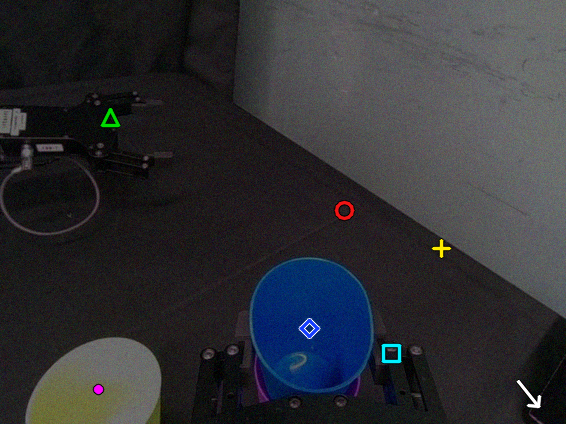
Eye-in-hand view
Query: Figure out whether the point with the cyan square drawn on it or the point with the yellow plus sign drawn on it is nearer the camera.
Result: point with the cyan square drawn on it
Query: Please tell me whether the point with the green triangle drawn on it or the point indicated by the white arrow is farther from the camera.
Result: point with the green triangle drawn on it
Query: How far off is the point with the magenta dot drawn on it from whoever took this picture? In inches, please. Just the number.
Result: 8.3
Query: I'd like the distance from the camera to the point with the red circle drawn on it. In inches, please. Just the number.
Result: 18.5
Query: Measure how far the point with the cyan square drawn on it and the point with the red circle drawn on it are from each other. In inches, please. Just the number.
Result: 12.8
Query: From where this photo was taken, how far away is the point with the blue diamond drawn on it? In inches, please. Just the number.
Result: 7.7
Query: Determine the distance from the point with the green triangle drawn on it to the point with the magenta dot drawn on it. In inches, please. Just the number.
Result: 10.3
